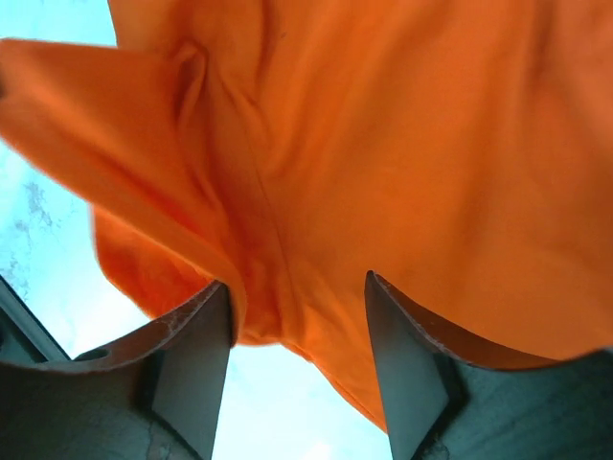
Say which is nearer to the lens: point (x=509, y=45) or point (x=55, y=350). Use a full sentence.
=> When point (x=509, y=45) and point (x=55, y=350) are compared by distance to the camera, the closer is point (x=509, y=45).
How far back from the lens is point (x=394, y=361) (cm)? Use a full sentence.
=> In this image, the depth of point (x=394, y=361) is roughly 10.5 cm.
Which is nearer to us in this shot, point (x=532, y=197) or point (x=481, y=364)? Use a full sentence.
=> Between point (x=532, y=197) and point (x=481, y=364), the one that comes first in depth is point (x=481, y=364).
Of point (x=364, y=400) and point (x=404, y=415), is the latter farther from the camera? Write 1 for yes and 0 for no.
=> 0
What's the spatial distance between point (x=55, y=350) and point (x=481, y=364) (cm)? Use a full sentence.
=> The vector from point (x=55, y=350) to point (x=481, y=364) has a length of 31.6 cm.
